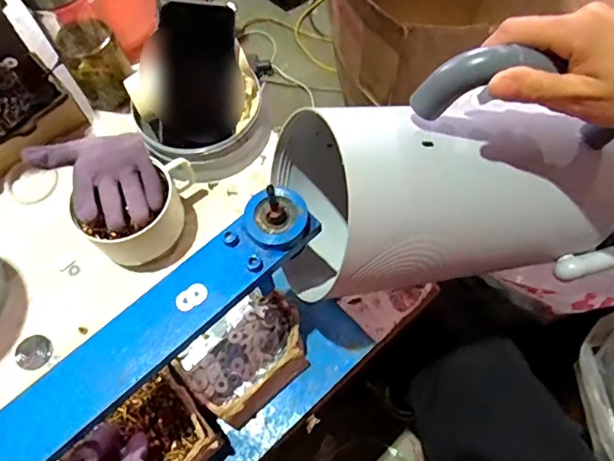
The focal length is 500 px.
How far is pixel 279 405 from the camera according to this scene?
48.7 cm

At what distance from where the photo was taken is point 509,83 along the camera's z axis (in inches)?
12.42

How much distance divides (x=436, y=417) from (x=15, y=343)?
1.584 feet

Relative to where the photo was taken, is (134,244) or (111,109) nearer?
(134,244)

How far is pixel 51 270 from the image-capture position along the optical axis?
57.1 centimetres

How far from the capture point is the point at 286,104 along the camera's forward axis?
1.50m

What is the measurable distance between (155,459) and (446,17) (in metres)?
1.72

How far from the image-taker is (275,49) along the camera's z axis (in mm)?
1670

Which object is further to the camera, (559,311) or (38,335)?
(559,311)

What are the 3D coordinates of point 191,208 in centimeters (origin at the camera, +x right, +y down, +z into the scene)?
(-13.9, -2.6, 60.0)

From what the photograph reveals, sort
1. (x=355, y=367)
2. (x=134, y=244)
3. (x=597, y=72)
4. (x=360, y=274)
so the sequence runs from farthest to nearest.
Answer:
1. (x=134, y=244)
2. (x=355, y=367)
3. (x=360, y=274)
4. (x=597, y=72)

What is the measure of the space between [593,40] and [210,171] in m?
0.42

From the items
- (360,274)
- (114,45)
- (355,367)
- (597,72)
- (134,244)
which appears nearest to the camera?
(597,72)

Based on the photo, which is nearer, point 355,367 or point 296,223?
point 296,223

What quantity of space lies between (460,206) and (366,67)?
2.366 ft

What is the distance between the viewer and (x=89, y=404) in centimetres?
34.4

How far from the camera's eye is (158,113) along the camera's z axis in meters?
0.59

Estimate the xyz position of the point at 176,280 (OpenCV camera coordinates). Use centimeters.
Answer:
(-9.9, 3.8, 37.9)

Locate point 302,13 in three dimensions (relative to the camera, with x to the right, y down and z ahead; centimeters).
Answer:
(-1.4, -75.3, 173.0)

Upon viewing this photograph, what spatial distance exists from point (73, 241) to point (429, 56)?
701 mm

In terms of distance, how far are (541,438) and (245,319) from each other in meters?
0.37

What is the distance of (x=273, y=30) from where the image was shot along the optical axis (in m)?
1.68

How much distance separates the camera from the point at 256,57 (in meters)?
1.59
